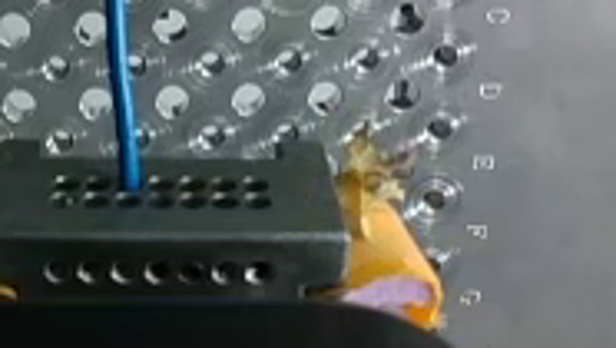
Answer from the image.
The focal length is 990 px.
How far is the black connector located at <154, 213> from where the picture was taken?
112 millimeters.
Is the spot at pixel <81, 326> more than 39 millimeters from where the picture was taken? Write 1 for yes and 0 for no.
1
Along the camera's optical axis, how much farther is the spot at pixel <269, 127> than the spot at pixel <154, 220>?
170 millimeters.
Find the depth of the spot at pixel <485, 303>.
317 millimeters.
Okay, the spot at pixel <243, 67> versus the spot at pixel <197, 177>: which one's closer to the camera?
The spot at pixel <197, 177>.
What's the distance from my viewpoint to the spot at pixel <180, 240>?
109 millimeters.
